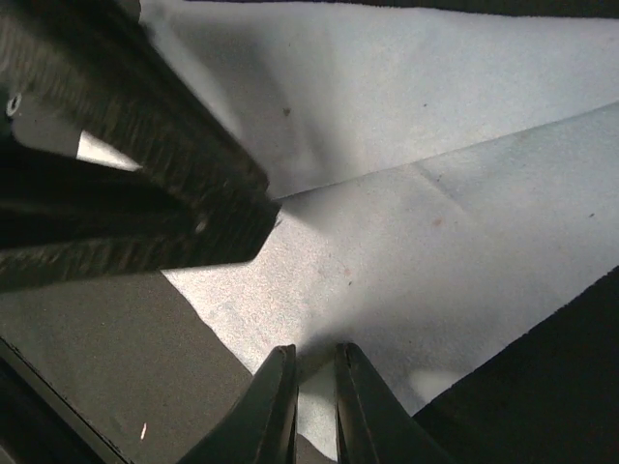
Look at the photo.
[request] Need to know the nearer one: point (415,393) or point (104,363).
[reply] Point (415,393).
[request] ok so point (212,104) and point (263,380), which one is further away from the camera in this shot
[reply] Point (212,104).
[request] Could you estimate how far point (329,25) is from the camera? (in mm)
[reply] 94 mm.
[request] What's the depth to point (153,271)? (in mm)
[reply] 73 mm.
